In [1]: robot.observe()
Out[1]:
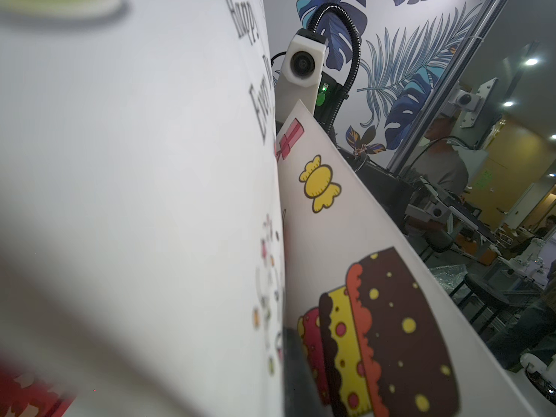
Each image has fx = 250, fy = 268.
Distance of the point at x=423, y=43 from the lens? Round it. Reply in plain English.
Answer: The depth is 63 cm.
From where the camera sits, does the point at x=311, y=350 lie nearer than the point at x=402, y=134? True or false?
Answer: True.
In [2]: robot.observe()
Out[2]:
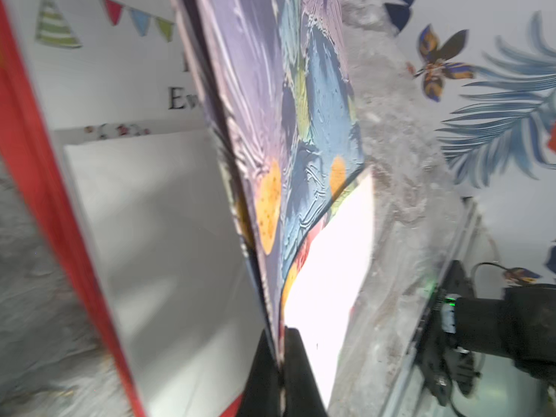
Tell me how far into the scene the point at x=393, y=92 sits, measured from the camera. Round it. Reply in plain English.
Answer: It's 41 cm away.
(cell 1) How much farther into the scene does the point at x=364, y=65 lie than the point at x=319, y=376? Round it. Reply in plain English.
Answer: Close to 58 cm.
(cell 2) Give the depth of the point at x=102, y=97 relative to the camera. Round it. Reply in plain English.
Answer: Looks like 15 cm.
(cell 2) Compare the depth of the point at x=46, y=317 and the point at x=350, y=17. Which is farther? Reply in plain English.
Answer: Looks like the point at x=350, y=17.
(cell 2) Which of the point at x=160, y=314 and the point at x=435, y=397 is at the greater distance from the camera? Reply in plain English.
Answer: The point at x=435, y=397 lies farther out.
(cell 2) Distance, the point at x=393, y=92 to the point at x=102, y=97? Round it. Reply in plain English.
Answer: approx 41 cm
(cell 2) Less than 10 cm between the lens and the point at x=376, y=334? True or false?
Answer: False.
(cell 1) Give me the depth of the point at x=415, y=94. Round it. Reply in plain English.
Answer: 68 cm.
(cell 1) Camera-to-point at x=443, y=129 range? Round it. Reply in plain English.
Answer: The depth is 71 cm.
